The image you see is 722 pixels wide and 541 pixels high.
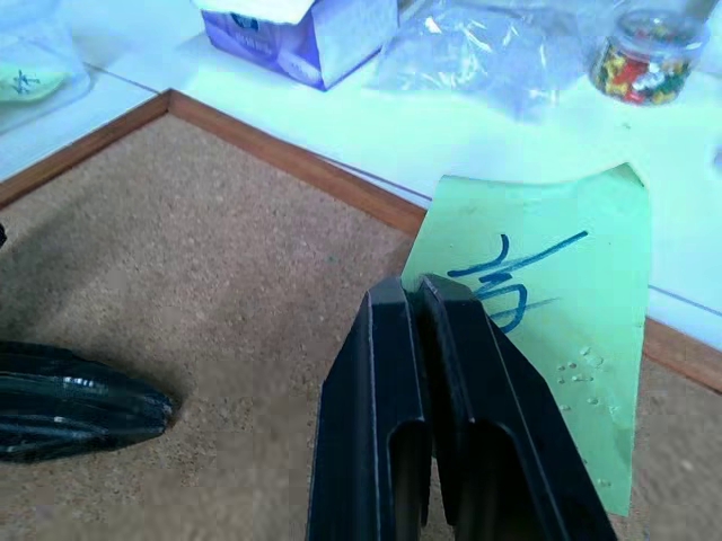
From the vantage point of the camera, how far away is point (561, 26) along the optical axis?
1.186 ft

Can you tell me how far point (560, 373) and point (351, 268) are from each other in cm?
12.1

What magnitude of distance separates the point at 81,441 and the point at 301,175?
164 mm

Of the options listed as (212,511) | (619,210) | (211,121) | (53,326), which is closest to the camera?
(619,210)

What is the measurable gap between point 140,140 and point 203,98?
0.220 feet

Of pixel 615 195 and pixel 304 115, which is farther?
pixel 304 115

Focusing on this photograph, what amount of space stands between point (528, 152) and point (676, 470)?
7.51 inches

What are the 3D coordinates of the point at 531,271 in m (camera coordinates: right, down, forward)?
(0.046, 0.000, 0.114)

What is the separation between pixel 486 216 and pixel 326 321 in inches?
3.51

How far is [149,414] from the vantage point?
151mm

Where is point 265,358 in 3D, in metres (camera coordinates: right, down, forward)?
(-0.036, 0.036, 0.179)

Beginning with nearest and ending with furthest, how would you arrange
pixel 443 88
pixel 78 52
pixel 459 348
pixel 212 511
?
pixel 459 348
pixel 212 511
pixel 443 88
pixel 78 52

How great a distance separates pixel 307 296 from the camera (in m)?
0.198

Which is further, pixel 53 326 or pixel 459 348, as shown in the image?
pixel 53 326

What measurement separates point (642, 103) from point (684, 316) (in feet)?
0.583

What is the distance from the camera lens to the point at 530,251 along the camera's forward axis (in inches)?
4.63

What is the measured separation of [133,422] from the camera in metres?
0.148

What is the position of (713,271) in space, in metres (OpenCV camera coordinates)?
(0.179, 0.001, 0.218)

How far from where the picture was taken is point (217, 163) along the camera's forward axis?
10.17 inches

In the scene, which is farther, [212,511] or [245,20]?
[245,20]

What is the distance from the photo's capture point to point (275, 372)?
0.576ft

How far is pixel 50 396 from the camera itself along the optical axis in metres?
0.138

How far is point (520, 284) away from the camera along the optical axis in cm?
11.3
